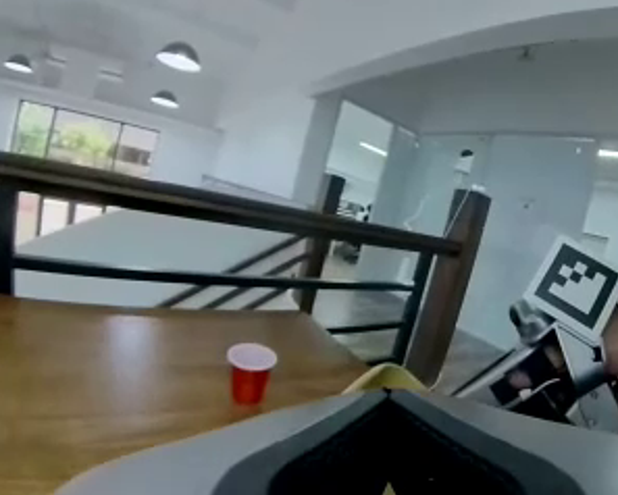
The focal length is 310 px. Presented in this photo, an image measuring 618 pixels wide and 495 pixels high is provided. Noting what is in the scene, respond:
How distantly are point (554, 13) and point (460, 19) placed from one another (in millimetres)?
586

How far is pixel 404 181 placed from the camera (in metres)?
4.264

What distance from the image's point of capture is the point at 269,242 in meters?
2.539

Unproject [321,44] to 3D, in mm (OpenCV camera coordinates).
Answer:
(49, -2043, 2866)

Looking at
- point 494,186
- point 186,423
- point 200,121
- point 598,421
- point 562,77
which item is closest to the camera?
point 598,421

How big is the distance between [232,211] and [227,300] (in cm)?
174.7

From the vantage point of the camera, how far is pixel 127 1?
12.832ft

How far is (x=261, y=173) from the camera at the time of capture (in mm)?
4362

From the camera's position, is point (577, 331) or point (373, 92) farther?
point (373, 92)

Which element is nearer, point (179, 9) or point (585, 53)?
point (585, 53)

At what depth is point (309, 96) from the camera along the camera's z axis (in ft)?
11.308

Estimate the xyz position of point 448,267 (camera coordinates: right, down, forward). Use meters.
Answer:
(0.668, 0.102, 1.422)

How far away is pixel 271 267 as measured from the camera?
259.1 cm

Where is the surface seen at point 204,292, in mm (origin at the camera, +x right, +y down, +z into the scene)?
(-787, 335, 2407)

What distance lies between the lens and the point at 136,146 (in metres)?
6.536

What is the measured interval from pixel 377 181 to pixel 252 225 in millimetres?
3589

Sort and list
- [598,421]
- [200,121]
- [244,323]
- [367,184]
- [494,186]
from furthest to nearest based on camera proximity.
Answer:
[200,121], [367,184], [494,186], [244,323], [598,421]

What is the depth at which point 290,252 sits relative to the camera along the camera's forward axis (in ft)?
8.630

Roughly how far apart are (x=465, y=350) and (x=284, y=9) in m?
4.707

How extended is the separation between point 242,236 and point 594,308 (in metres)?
2.407

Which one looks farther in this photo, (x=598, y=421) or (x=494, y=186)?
(x=494, y=186)

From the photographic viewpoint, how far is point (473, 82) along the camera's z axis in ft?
9.695

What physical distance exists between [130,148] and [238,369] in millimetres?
7454
